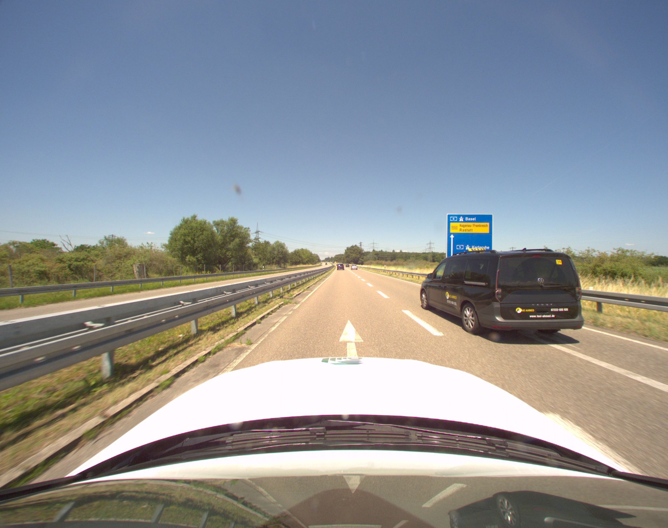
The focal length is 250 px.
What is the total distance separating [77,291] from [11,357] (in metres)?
16.4

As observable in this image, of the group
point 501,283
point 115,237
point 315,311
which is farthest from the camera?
point 115,237

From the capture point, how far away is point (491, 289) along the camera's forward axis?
184 inches

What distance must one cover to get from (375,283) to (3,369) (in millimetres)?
18069

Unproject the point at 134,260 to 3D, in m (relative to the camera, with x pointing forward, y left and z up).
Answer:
(31.02, 25.31, 0.26)

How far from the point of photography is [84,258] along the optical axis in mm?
23090

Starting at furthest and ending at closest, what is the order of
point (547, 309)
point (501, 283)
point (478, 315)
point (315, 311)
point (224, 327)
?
point (315, 311), point (224, 327), point (478, 315), point (501, 283), point (547, 309)

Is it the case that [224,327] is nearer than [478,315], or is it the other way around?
[478,315]

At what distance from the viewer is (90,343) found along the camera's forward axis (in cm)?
293

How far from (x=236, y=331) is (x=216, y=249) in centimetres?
4318

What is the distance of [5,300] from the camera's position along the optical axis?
10.8m

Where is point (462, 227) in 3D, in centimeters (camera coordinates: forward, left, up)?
(1824, -908, 251)

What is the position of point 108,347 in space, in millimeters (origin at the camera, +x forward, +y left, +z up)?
(3093, 2854, -1032)

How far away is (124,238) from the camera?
36572 millimetres

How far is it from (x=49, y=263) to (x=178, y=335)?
1057 inches

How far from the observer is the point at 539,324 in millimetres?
3793

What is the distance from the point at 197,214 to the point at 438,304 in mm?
48359

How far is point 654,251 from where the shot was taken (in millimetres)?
29032

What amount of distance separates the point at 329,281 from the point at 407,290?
8.99 m

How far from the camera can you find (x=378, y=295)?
39.7 feet

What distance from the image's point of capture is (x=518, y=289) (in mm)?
4091

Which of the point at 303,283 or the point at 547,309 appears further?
the point at 303,283

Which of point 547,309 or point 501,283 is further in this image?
point 501,283
